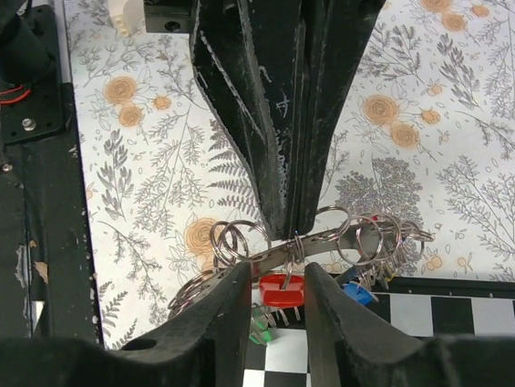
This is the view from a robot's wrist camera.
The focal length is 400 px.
Keeping the chessboard at pixel 432,307 where it is, which way must the red key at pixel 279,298 be moved to reach it, right or left?
Answer: right
Answer farther or closer: relative to the camera, which way must the red key move to reach the chessboard at pixel 432,307?
Answer: farther
